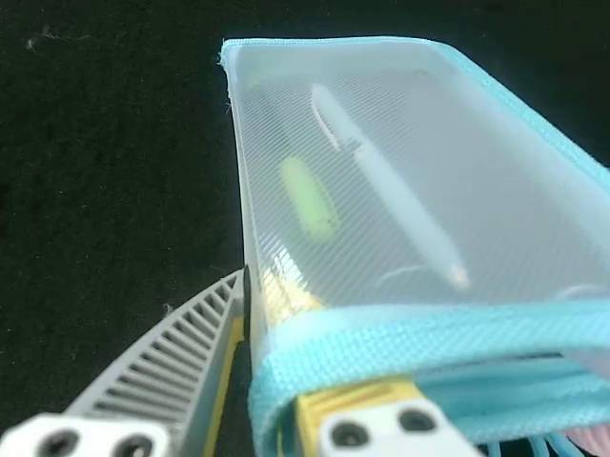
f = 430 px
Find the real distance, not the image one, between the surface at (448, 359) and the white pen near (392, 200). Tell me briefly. Best guess: 4.5 inches.
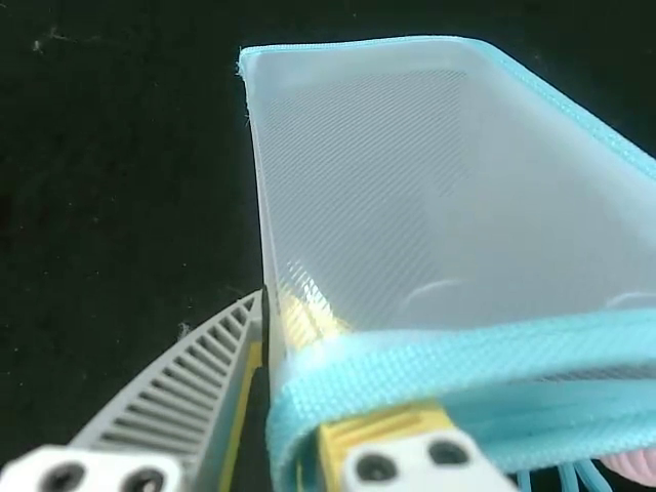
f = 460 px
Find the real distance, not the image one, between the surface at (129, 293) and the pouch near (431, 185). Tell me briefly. Best guess: 5.8 inches.
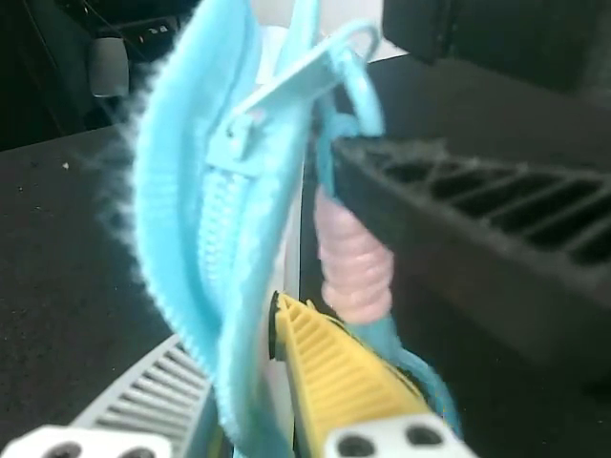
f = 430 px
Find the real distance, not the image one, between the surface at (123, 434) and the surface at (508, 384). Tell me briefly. Best guess: 9.3 inches.
